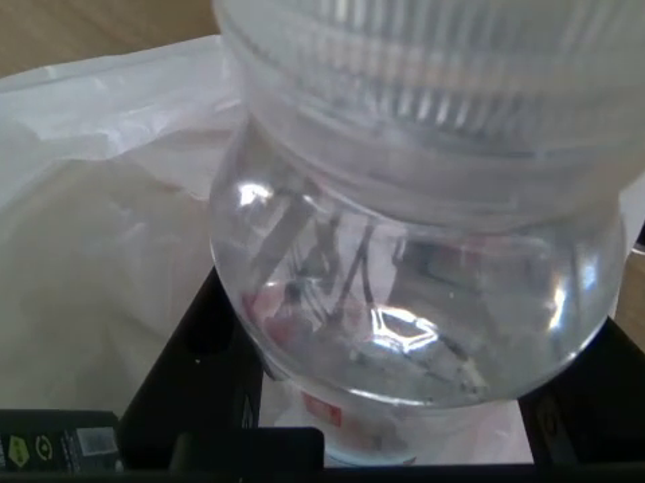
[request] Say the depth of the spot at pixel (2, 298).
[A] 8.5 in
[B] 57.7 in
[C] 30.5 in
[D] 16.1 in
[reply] [A] 8.5 in
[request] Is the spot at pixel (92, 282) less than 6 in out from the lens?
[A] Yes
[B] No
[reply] [B] No
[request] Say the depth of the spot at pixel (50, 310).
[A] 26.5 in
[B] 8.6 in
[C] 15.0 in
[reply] [B] 8.6 in
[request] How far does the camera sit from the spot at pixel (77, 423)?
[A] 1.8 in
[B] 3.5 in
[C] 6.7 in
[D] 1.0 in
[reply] [C] 6.7 in
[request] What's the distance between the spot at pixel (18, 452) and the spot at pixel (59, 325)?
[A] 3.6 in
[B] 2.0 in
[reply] [A] 3.6 in
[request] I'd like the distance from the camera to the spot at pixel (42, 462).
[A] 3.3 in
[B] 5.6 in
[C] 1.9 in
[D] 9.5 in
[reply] [B] 5.6 in
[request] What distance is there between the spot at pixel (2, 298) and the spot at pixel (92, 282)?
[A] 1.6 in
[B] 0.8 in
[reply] [A] 1.6 in
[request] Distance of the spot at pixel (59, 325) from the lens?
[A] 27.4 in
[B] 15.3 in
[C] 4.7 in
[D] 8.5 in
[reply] [D] 8.5 in
